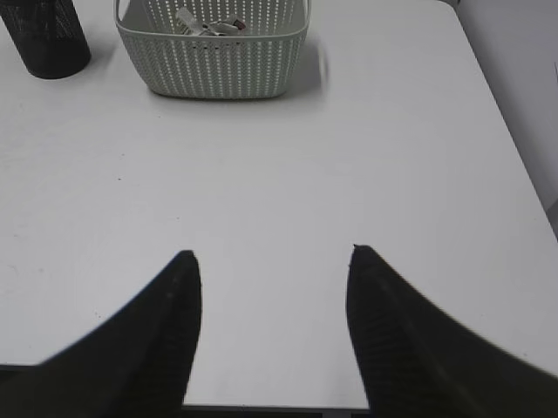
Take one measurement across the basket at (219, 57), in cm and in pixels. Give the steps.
Physical size ≈ 18.4 cm
Edge pixels: (126, 50), (301, 50)
Apparent size = 301 - 126 = 175 px
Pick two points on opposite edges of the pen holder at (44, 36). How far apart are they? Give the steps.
Physical size ≈ 7.6 cm
Edge pixels: (15, 45), (80, 22)
Apparent size = sqrt((80 - 15)^2 + (45 - 22)^2) = 69 px
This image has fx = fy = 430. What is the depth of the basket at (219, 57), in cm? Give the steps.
Distance from the camera = focal length * physical size / apparent size = 430 * 18.4 / 175 = 45.2 cm
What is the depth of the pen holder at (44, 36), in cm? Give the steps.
Distance from the camera = focal length * physical size / apparent size = 430 * 7.6 / 69 = 47.4 cm
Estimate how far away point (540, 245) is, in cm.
39.0
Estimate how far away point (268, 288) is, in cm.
35.7
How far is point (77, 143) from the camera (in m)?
0.457
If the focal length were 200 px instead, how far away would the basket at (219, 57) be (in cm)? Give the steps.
Distance from the camera = focal length * physical size / apparent size = 200 * 18.4 / 175 = 21.0 cm
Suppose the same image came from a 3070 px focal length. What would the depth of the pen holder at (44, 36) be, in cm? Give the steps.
Distance from the camera = focal length * physical size / apparent size = 3070 * 7.6 / 69 = 338.1 cm
